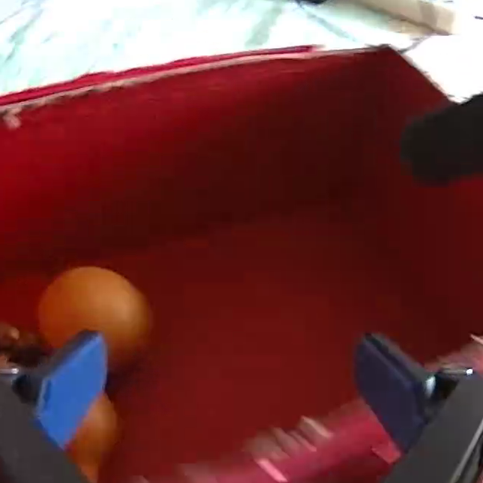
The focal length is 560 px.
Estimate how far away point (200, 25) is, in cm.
52.3
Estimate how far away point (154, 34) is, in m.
0.50
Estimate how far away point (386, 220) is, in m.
0.34
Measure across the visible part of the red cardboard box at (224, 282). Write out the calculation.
True size ≈ 18.1 cm
Edges: (171, 64), (261, 431)
Size in the image = sqrt((261 - 171)^2 + (431 - 64)^2) = 378 px
